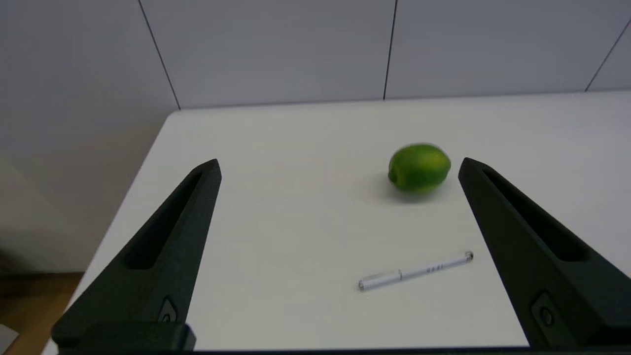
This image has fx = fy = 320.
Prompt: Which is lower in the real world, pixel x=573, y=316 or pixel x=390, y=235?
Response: pixel x=390, y=235

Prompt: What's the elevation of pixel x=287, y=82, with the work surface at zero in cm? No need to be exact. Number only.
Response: 5

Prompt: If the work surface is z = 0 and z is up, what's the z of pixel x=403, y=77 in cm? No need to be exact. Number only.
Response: 4

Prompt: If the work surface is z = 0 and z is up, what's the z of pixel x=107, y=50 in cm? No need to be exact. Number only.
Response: 12

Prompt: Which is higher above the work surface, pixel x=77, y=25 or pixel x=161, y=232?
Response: pixel x=161, y=232

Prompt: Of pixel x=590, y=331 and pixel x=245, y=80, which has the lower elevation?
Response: pixel x=245, y=80

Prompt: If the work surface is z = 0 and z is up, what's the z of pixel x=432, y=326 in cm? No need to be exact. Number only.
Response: 0

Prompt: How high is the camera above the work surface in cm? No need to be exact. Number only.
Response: 33

